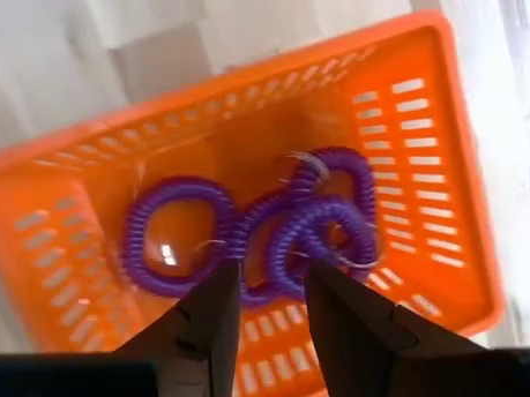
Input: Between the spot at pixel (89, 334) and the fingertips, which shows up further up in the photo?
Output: the fingertips
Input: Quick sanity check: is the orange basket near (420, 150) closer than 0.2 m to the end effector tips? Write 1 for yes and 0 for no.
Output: 1
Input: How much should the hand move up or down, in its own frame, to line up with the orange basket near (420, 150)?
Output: up: 0.026 m
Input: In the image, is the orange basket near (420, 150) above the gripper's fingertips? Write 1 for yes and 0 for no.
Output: 1
